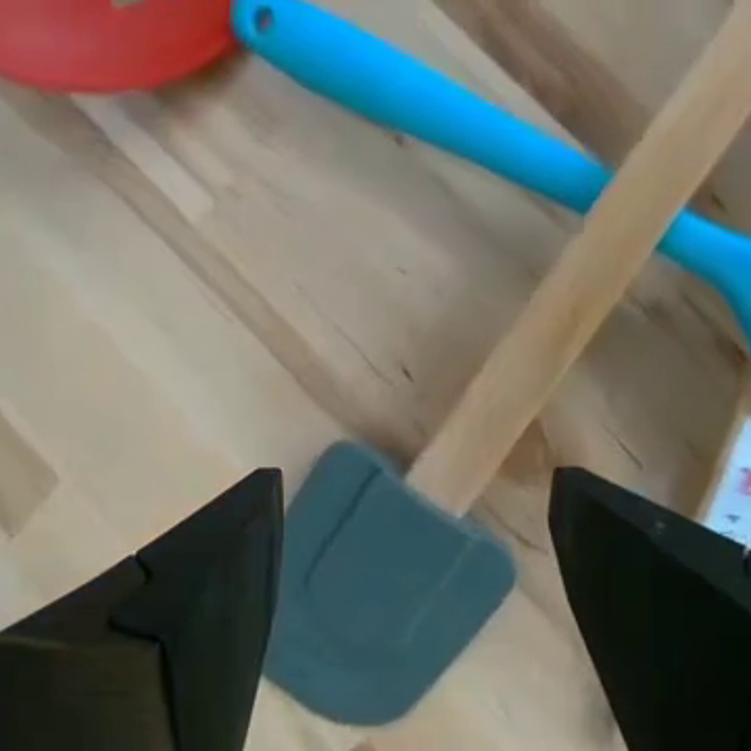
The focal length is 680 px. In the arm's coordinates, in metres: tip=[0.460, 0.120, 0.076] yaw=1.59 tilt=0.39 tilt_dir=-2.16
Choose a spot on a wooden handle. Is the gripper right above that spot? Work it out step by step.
Wooden handle: at (524, 376)
Spot straight below the gripper: (486, 420)
Offset right in the picture ≈ 0.008 m
Offset up in the picture ≈ 0.011 m
Picture right, in the arm's axes = (cos(yaw), sin(yaw)) = (cos(1.59), sin(1.59)) = (-0.019, 1.000)
Picture up, in the arm's axes = (-sin(yaw), cos(yaw)) = (-1.000, -0.019)
Move = offset right × picture right + offset up × picture up = 0.008 × (-0.019, 1.000) + 0.011 × (-1.000, -0.019) = (-0.011, 0.008) m
New position = tip + move = (0.460, 0.120) + (-0.011, 0.008) = (0.449, 0.128) m
Length of the move = √((-0.011)² + 0.008²) = 0.014 m
Lined up (within 0.02 m)? 0.014 < 0.02, so yes
